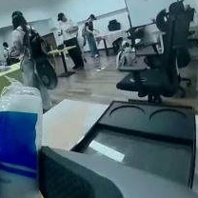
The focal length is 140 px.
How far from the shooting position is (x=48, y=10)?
17.267 ft

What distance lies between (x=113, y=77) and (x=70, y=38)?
1.670 m

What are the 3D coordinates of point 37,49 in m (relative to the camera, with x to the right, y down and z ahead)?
(-0.800, -0.685, 1.813)

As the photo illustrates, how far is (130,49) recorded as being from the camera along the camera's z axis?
16.521 feet

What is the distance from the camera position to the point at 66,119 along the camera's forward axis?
0.533 m

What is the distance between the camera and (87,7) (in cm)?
535.0

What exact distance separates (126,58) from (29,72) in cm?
222.1

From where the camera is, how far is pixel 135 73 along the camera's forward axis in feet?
4.613

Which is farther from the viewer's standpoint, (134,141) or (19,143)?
(134,141)

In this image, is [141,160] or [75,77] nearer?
[141,160]

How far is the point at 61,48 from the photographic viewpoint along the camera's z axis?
3647mm

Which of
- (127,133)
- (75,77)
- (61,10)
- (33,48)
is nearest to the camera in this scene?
(127,133)

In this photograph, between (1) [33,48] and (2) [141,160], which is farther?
(1) [33,48]

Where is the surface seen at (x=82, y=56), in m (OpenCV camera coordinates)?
(-0.424, -1.213, 4.203)

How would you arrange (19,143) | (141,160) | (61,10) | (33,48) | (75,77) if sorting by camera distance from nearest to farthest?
(19,143), (141,160), (33,48), (75,77), (61,10)

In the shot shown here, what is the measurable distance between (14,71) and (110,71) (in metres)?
2.208

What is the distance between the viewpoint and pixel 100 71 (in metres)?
3.663

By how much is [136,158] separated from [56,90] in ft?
9.379

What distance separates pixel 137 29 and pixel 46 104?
4.239m

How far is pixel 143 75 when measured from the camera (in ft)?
5.428

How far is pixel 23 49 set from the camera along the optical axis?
1.723 meters

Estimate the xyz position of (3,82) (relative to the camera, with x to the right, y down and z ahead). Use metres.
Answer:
(-1.399, -0.230, 1.834)

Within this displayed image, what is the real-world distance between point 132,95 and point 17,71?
184.0 centimetres
